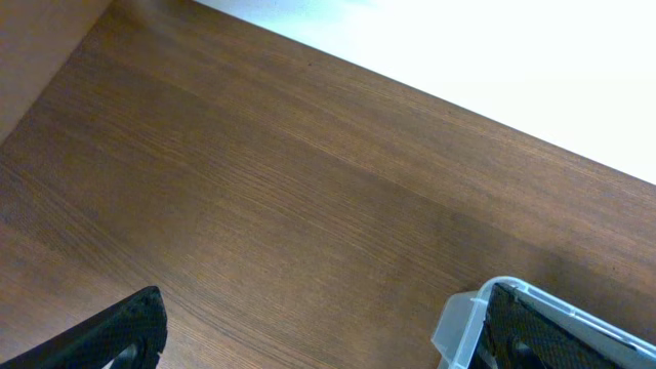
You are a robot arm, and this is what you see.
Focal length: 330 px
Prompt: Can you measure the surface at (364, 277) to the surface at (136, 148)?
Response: 14.4 in

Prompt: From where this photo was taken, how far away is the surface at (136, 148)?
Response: 18.6 in

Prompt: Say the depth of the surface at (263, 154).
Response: 18.5 in

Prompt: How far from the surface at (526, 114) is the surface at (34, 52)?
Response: 27.1 in

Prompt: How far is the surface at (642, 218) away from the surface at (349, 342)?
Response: 16.6 in

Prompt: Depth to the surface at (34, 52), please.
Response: 18.4 in

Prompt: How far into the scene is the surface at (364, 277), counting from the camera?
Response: 16.7 in

